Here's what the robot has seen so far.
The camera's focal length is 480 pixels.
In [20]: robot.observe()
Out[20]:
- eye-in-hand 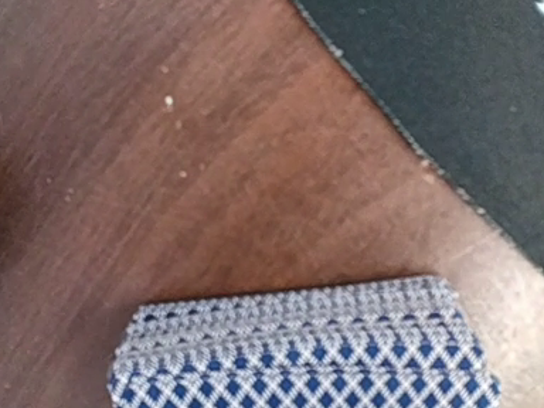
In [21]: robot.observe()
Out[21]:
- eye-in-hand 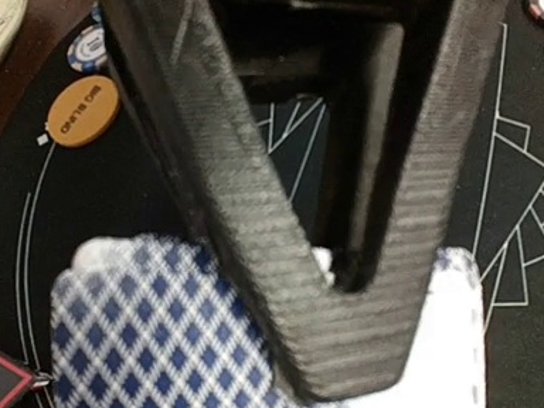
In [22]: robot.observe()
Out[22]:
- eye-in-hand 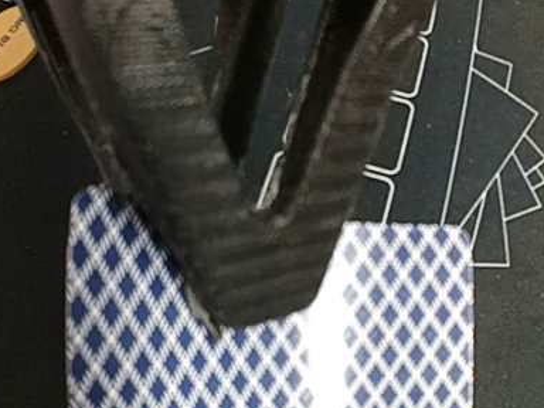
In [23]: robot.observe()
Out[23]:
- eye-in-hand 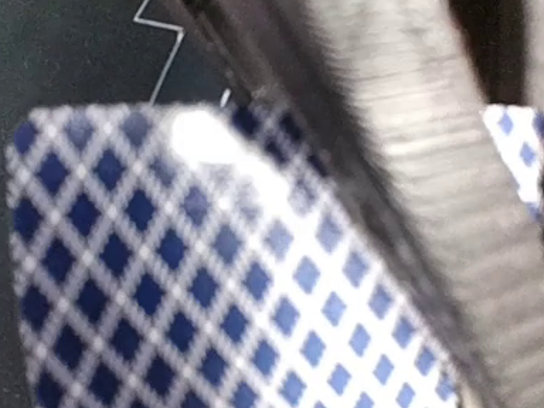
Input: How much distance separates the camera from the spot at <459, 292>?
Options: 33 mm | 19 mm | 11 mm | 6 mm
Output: 33 mm
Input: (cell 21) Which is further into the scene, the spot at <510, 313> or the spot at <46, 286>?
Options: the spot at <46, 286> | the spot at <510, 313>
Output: the spot at <46, 286>
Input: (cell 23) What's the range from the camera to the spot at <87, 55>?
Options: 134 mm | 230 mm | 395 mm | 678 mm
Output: 134 mm
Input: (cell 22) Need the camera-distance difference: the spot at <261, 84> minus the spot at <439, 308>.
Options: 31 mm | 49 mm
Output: 31 mm
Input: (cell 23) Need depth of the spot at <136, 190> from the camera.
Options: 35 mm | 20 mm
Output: 35 mm
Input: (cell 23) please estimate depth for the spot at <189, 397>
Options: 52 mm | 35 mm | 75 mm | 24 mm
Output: 35 mm
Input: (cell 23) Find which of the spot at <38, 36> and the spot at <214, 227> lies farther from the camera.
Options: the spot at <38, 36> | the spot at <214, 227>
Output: the spot at <38, 36>
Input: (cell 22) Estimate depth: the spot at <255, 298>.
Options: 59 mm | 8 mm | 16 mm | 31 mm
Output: 59 mm
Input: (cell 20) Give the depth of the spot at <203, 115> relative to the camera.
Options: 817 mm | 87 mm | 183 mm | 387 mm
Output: 87 mm
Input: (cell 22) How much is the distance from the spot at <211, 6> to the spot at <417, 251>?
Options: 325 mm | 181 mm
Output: 181 mm
